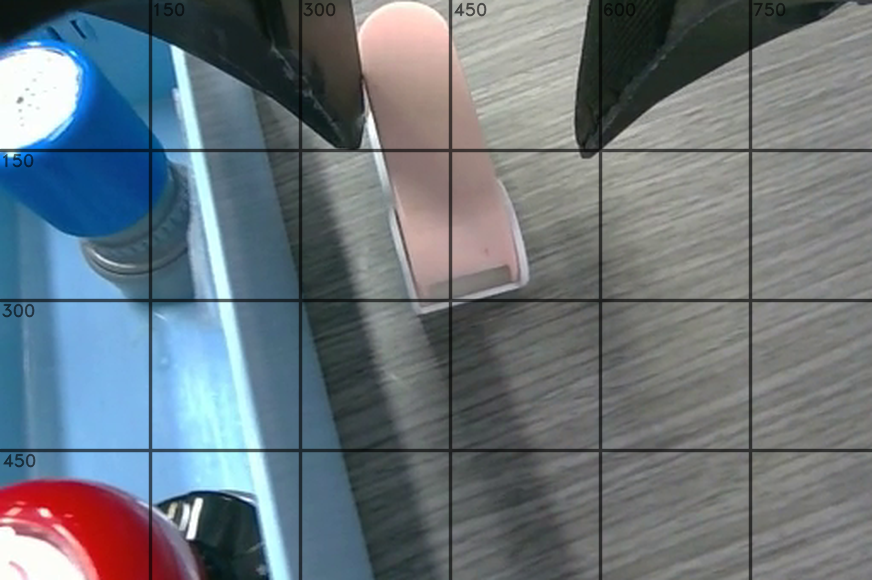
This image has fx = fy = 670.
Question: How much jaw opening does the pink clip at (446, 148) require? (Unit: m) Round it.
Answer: 0.02

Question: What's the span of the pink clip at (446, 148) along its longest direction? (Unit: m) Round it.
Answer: 0.07

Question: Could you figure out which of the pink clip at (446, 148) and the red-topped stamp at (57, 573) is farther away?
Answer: pink clip

